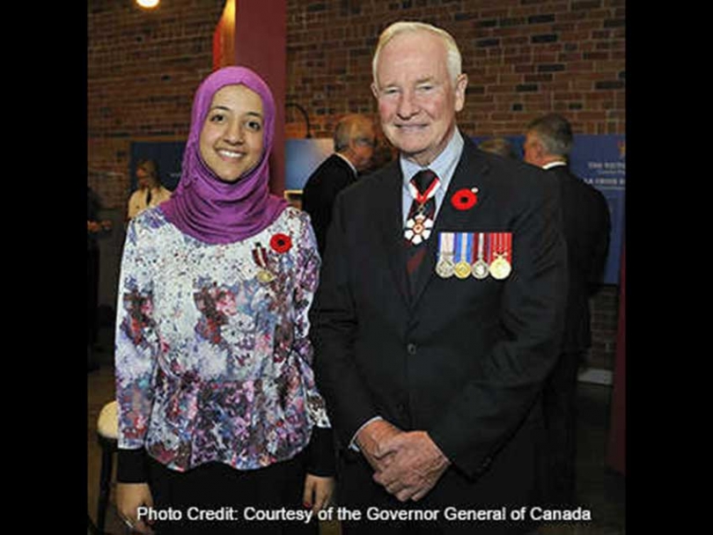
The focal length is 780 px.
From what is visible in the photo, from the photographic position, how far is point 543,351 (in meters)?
1.71

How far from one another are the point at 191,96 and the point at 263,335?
22.9 ft

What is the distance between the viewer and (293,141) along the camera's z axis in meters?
7.21

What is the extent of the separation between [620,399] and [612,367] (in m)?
1.96

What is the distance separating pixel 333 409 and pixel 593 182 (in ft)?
14.8

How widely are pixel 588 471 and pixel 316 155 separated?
3.92 m

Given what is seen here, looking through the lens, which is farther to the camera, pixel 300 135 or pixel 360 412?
pixel 300 135

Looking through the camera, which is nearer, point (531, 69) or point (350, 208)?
point (350, 208)

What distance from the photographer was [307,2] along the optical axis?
24.2ft

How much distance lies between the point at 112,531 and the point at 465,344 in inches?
88.3

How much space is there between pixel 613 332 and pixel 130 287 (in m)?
4.91

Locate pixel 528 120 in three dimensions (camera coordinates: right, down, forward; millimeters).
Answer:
(1376, -1172, 6219)

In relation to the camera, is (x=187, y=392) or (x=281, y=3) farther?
(x=281, y=3)

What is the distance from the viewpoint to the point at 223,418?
1854mm

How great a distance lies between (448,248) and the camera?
1.76 meters

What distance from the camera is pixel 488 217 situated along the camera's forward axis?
175 cm

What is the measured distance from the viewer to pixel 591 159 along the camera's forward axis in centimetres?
586

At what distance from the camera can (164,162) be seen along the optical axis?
327 inches

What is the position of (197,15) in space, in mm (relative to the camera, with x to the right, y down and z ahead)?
(-1673, -2655, 8188)

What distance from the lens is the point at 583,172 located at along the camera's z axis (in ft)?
19.3

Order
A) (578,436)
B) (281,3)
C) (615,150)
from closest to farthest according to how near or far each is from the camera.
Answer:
(281,3)
(578,436)
(615,150)

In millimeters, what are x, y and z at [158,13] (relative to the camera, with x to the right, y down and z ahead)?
(-2168, -2786, 8531)

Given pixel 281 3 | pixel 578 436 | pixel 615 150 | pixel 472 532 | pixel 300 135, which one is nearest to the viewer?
pixel 472 532
